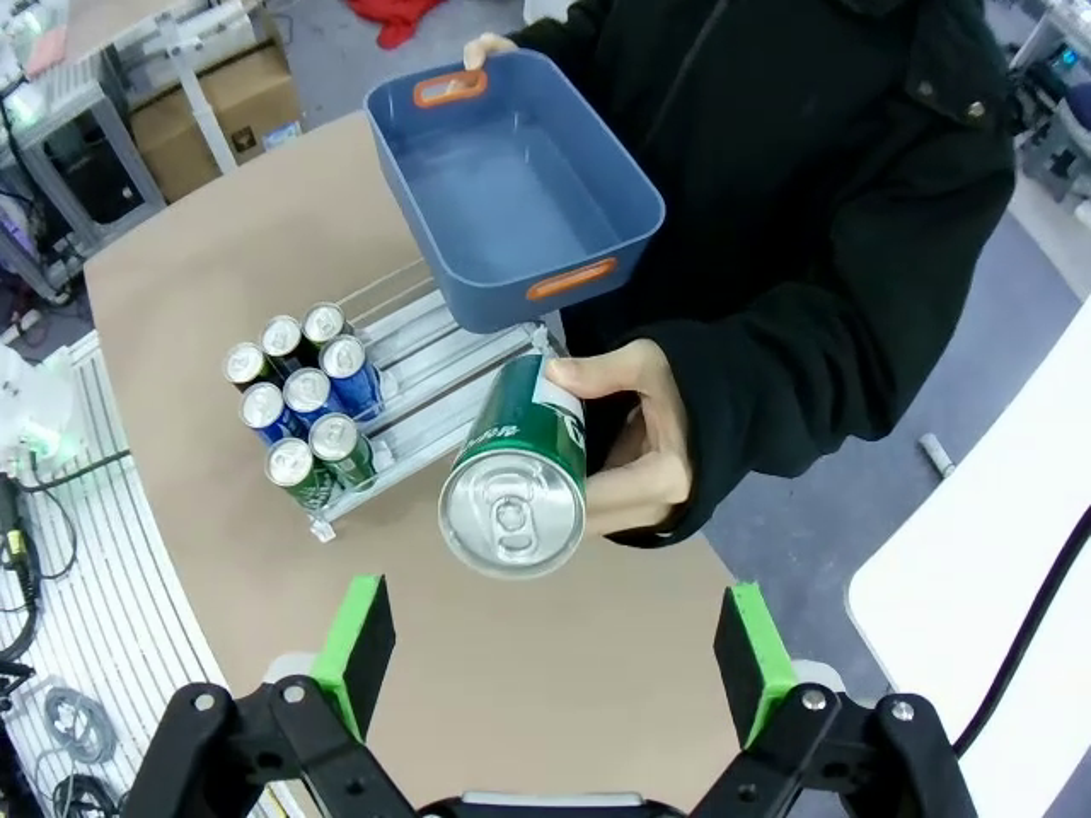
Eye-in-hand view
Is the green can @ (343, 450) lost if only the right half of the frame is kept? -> yes
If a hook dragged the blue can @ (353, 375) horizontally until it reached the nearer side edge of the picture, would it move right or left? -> left
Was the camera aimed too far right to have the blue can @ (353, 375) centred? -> yes
